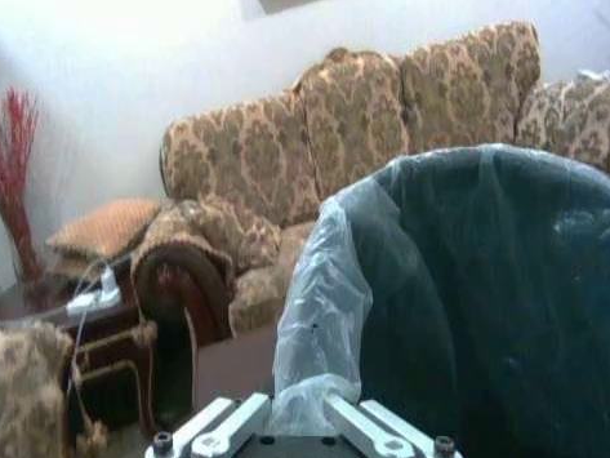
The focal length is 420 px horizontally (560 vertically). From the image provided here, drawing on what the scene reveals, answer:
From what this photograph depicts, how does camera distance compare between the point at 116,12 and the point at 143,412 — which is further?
the point at 116,12

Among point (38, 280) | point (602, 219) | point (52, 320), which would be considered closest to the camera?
point (602, 219)

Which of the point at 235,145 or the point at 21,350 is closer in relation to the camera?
the point at 21,350

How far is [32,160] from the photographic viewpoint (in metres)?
2.254

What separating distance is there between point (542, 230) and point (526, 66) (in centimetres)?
247.0

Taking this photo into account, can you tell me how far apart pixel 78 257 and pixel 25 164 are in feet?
2.026

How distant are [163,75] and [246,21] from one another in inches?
20.83

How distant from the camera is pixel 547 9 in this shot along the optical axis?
278.9 centimetres

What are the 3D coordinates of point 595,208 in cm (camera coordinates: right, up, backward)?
(18.2, 0.9, -28.1)

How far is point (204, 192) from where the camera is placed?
7.035 ft

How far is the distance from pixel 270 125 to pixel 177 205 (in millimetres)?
577

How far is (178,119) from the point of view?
2396mm

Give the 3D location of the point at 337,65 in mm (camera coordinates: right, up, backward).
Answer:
(168, 666, -2336)

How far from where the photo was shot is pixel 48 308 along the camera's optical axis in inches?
70.58

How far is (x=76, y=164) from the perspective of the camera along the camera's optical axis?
2308mm

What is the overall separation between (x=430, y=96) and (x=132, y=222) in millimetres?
1637

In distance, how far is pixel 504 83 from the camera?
2407 millimetres

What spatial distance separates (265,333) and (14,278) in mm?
1953

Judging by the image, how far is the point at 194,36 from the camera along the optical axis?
2.352 metres

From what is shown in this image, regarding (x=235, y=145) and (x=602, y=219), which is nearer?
(x=602, y=219)

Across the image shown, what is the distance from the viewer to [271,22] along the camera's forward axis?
243.5 centimetres

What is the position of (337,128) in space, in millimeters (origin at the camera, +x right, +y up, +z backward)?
(165, 400, -2282)

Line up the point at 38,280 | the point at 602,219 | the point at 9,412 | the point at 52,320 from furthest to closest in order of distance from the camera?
the point at 38,280 → the point at 52,320 → the point at 9,412 → the point at 602,219
